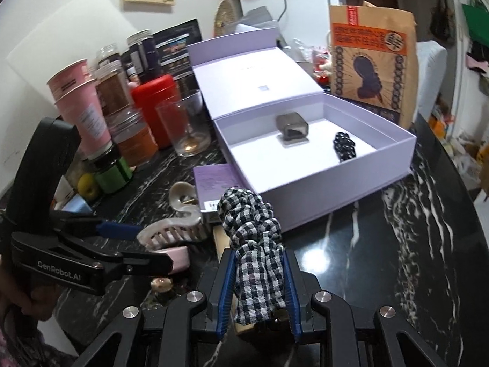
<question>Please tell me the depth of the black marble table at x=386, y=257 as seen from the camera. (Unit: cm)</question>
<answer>17.3</answer>
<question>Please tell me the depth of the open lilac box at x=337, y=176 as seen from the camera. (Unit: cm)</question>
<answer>19.9</answer>
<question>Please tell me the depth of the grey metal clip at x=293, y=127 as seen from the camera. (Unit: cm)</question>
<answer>32.6</answer>
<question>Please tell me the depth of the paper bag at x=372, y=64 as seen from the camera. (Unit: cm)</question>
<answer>27.6</answer>
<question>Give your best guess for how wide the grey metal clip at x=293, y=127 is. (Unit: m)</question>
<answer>0.048</answer>
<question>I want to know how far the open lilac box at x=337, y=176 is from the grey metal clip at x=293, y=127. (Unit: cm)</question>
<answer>15.7</answer>
